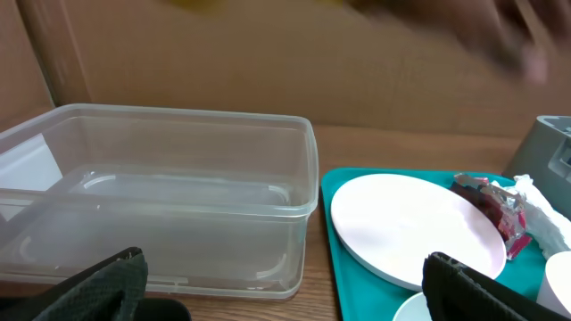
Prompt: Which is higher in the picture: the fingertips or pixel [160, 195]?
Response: pixel [160, 195]

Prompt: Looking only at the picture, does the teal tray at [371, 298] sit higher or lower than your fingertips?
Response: lower

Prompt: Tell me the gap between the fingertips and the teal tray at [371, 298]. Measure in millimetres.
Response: 212mm

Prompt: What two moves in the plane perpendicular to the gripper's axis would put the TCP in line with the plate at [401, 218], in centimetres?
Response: right by 14.3cm / down by 14.9cm

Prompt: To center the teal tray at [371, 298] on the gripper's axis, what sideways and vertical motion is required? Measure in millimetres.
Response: right by 80mm / down by 160mm

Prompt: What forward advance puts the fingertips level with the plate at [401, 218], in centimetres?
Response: 22.0cm

